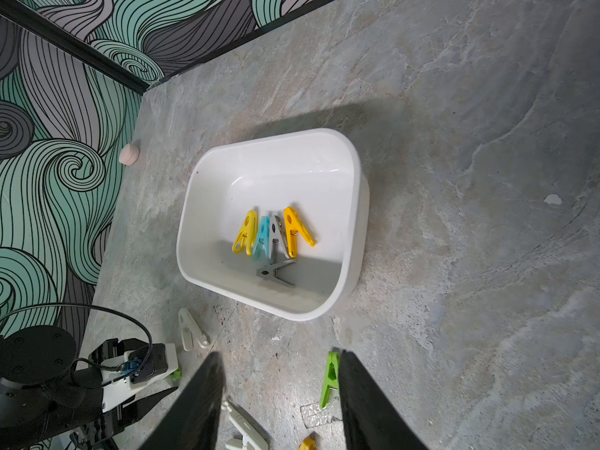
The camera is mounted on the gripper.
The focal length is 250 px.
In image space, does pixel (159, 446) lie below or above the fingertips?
In the picture, pixel (159, 446) is below the fingertips.

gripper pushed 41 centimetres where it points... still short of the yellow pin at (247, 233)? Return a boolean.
false

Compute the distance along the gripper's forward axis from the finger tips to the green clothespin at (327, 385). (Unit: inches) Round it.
That'd be 4 inches.

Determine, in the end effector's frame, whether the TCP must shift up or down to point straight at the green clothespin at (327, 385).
It's down in the gripper's frame.

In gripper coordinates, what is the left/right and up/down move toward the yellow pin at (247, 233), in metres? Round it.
Shift 0.04 metres to the left and 0.08 metres down.

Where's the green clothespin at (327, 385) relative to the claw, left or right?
right

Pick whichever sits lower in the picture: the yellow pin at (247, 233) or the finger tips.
The finger tips are lower in the picture.

